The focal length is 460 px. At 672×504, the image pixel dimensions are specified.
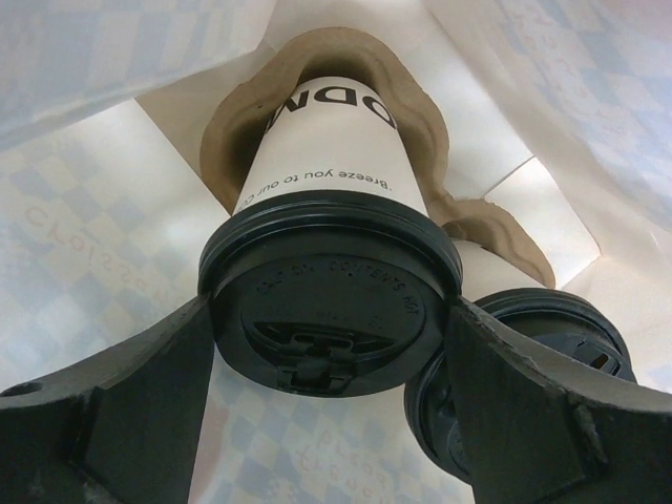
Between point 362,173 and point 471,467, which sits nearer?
point 471,467

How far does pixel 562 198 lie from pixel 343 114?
7.07 inches

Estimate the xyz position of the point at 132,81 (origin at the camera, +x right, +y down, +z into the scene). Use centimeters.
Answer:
(-10.0, -8.4, 22.2)

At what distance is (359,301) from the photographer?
143 mm

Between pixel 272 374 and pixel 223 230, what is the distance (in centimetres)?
5.5

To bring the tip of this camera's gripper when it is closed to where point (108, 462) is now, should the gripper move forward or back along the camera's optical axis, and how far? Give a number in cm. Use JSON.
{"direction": "back", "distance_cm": 7.4}

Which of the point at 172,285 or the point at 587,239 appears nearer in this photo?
the point at 172,285

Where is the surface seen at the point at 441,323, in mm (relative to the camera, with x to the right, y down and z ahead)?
(34, 23, 147)

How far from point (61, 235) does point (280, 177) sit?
147mm

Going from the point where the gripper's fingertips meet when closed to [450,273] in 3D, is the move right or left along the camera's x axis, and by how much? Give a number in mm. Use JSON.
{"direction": "right", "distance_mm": 38}

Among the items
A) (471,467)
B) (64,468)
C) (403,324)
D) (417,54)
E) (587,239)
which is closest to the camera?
(64,468)

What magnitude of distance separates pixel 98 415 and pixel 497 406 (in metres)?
0.078

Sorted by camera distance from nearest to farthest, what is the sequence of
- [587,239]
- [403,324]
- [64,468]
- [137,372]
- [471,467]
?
[64,468] < [137,372] < [471,467] < [403,324] < [587,239]

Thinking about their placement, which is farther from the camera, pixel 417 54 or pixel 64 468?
pixel 417 54

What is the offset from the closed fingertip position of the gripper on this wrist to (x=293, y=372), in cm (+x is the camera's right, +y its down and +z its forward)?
(-1.3, 2.5, 0.8)

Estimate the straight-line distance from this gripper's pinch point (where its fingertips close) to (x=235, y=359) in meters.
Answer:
0.038

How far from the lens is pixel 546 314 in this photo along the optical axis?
0.660 ft

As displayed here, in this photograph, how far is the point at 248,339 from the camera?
149 mm

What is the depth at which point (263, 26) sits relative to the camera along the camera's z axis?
22.9 centimetres

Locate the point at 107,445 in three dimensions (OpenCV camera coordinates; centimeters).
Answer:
(-3.8, 3.2, 7.5)

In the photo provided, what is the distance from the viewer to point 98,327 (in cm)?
24.9

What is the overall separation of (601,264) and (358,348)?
24.0 centimetres

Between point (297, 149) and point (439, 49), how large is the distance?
0.133 meters

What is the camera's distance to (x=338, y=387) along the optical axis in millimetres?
164

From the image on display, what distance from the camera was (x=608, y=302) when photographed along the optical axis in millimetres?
324

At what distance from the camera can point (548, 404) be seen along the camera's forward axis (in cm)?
7.5

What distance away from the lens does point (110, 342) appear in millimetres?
252
